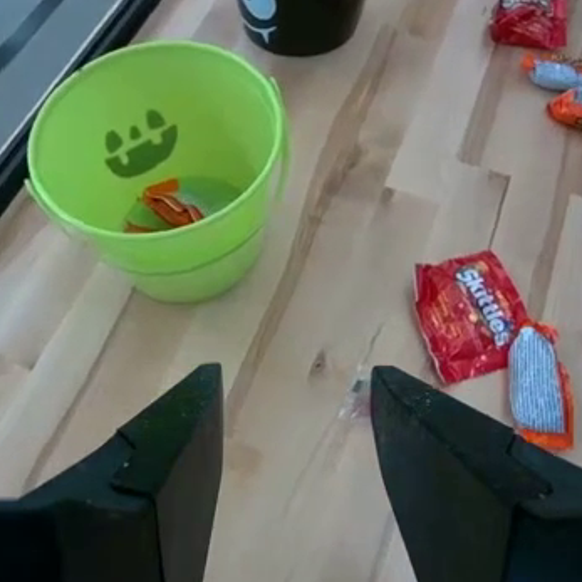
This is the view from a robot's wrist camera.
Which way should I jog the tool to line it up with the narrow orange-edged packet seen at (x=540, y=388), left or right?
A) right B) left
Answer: A
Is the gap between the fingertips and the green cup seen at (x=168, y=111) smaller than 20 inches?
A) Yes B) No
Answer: A
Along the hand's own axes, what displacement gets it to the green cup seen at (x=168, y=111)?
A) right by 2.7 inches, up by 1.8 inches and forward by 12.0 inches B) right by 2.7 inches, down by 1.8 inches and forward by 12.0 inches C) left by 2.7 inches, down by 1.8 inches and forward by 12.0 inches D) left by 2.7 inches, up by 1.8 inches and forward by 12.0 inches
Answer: D
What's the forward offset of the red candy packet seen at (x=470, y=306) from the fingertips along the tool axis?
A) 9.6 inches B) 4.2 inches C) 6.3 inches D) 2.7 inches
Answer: A
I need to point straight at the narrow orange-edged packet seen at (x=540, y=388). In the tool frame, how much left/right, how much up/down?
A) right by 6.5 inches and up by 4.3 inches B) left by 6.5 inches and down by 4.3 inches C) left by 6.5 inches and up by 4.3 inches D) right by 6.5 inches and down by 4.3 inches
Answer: D
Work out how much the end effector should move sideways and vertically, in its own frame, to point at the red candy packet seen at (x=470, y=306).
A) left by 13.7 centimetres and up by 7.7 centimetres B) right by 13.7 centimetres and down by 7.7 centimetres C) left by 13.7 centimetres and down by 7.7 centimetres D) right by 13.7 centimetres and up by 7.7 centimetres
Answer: B
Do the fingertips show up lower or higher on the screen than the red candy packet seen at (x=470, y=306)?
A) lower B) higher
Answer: A
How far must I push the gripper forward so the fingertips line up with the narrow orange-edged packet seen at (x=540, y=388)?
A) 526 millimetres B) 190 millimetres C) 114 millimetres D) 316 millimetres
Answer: B
